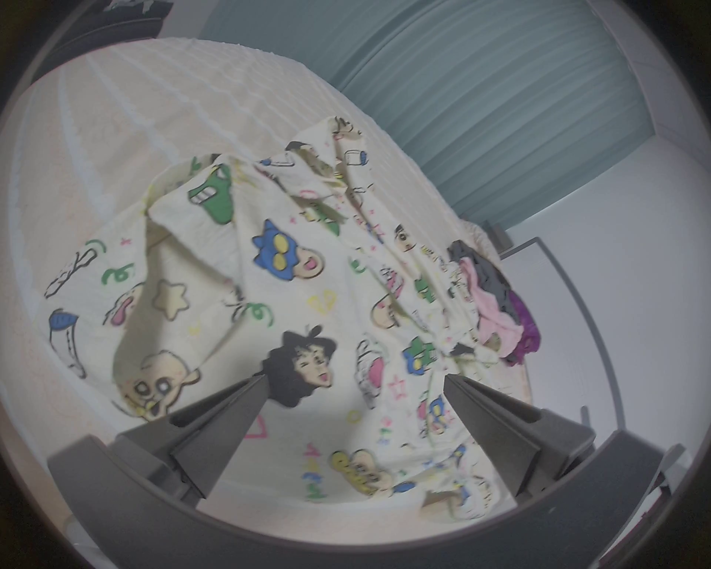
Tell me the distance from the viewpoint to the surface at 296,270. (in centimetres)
14.1 centimetres

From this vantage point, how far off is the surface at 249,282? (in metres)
0.115 metres

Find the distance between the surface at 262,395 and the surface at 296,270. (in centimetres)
8.8 centimetres

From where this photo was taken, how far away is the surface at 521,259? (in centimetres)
112.5 centimetres

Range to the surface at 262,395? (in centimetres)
8.5 centimetres

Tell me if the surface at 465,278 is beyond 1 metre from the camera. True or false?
False

